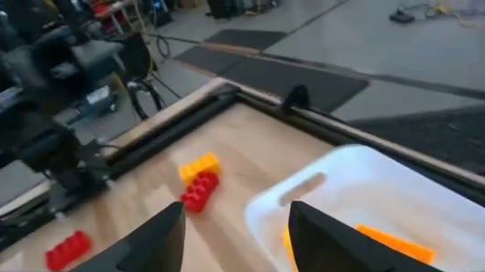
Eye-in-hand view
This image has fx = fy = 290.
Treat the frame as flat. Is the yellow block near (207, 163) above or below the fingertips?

Above

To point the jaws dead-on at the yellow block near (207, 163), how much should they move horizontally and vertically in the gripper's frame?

Left by 1.5 centimeters, down by 10.5 centimeters

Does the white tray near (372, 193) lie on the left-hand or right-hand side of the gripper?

Right

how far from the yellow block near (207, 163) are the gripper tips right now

35.3 centimeters

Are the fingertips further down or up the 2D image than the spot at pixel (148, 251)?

Up

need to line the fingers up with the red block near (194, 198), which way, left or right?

Left

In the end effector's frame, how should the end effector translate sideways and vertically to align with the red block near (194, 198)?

Left by 3.2 centimeters, down by 13.2 centimeters

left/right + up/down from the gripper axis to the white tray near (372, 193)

Right by 15.3 centimeters, down by 7.5 centimeters

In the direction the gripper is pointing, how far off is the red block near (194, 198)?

27.3 centimeters

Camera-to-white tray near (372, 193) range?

29.4 centimeters

